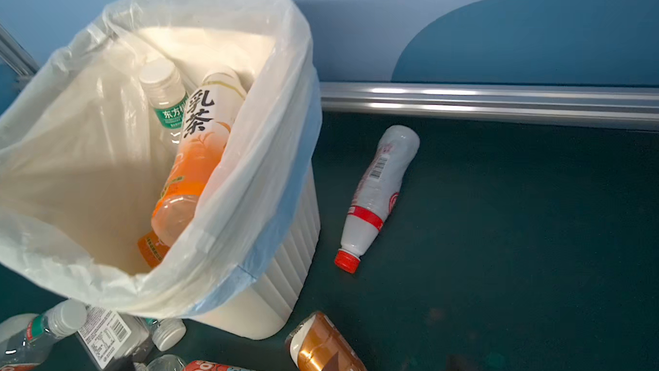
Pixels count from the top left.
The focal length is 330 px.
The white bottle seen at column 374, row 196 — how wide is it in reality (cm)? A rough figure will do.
5cm
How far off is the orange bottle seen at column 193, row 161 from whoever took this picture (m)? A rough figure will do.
0.23m
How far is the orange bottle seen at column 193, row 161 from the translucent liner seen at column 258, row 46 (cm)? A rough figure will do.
12cm
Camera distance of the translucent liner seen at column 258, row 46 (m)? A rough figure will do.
0.28m
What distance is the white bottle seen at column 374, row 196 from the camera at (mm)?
434mm
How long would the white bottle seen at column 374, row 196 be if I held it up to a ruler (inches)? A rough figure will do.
8in
